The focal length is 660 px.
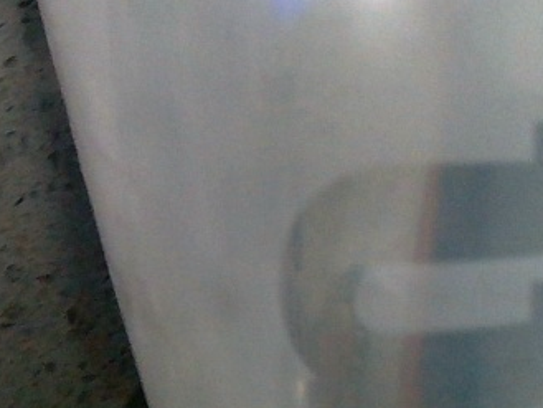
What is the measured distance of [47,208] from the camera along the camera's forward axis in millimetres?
93

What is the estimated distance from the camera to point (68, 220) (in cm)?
9.7

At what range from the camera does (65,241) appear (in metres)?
0.10

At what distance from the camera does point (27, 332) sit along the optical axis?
0.311ft

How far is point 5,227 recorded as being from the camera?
0.09 meters

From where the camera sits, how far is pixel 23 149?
0.292 feet

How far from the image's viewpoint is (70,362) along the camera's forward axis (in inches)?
3.99

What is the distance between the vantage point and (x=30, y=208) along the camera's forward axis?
91 millimetres
